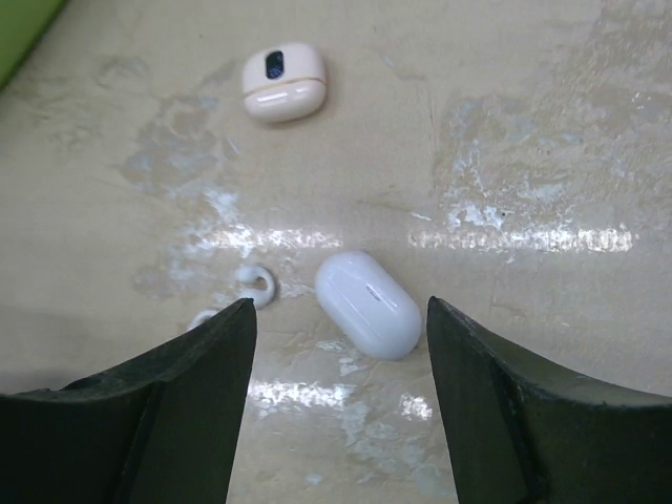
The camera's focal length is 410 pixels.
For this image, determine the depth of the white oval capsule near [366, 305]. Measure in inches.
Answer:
8.5 in
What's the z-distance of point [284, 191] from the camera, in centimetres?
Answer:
26.2 cm
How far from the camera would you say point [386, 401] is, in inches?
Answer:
9.2 in
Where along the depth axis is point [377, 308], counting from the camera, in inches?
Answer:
8.4 in
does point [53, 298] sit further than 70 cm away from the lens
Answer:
Nope
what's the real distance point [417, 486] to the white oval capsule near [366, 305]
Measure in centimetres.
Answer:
10.5 cm
